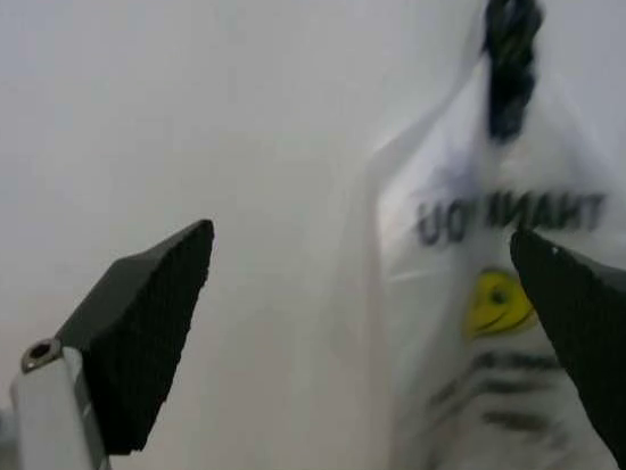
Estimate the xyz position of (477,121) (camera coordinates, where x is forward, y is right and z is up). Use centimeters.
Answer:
(36.9, 16.7, 8.6)

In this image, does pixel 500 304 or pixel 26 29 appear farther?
pixel 500 304

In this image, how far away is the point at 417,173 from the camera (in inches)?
14.03

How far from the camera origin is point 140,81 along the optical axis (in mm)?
345

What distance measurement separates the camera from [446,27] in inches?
14.80

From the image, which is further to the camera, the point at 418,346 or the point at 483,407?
the point at 483,407

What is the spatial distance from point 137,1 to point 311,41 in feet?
0.516

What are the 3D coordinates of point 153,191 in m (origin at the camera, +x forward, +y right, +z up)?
(0.366, -0.155, 0.031)

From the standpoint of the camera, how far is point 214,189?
37.5cm

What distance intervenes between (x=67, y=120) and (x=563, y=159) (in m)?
0.501

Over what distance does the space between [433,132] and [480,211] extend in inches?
3.50

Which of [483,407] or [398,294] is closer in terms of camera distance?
[398,294]

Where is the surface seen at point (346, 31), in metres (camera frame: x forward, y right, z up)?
(0.362, 0.034, 0.150)

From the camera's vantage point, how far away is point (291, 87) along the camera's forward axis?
0.365 metres

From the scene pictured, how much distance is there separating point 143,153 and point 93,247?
8.7 cm

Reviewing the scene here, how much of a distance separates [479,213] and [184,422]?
0.370 meters

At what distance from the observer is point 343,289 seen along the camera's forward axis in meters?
0.418

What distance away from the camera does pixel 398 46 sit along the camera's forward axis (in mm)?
373

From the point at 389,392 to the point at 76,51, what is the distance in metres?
0.366

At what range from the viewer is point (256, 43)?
13.88 inches

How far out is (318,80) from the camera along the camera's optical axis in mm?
368
